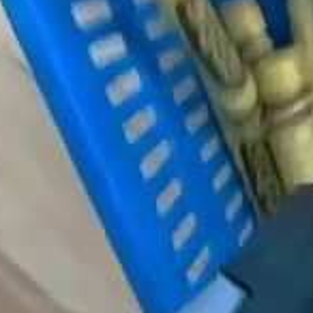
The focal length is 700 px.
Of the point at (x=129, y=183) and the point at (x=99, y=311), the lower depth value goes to the point at (x=129, y=183).
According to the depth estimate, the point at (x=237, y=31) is 0.114 metres from the camera.
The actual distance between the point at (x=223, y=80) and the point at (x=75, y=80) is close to 0.023 metres.
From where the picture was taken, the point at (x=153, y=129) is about 0.122 metres away.
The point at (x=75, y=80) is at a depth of 0.110 metres.
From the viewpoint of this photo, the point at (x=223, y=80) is 0.114 metres away.
